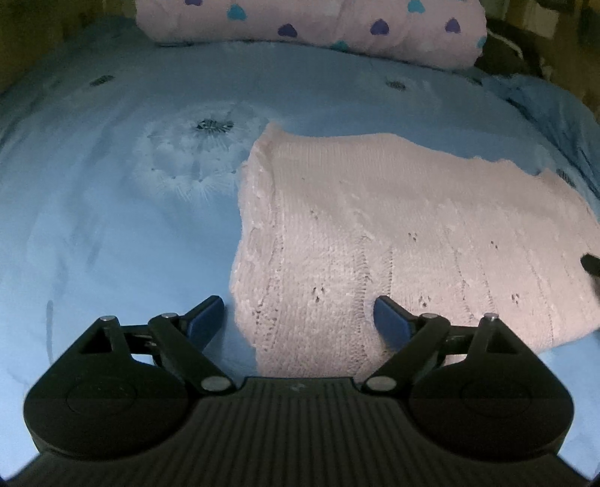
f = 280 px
the blue bed sheet @ (112,232) camera distance ... 0.192 metres
the point at (431,344) camera distance ... 0.078 metres
the point at (240,29) camera distance ... 0.484 metres
the point at (285,339) camera distance ... 0.133 metres
the point at (292,75) camera distance ... 0.409 metres
the point at (510,342) camera distance ... 0.070 metres
the point at (117,265) depth from viewpoint ... 0.176 metres
the point at (244,85) camera distance ... 0.369 metres
